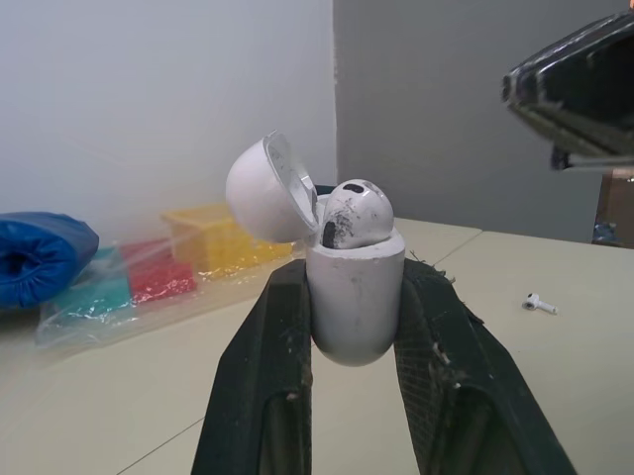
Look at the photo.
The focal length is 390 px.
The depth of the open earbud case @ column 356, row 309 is 75 mm.
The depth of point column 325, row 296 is 77 mm.
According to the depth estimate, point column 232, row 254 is 527 mm from the camera.
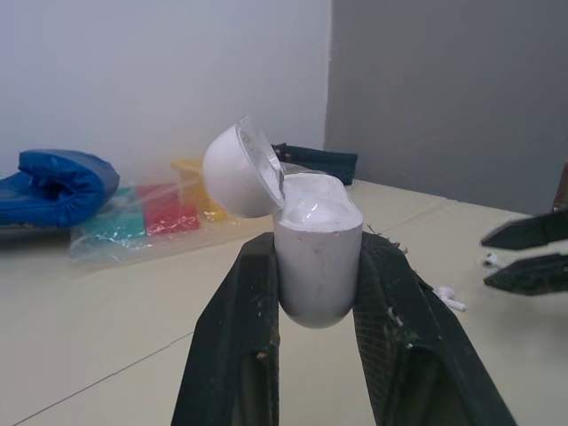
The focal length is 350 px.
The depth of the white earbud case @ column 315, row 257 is 74 mm.
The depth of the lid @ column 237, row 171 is 72 mm.
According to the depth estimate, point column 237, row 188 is 73 mm from the camera.
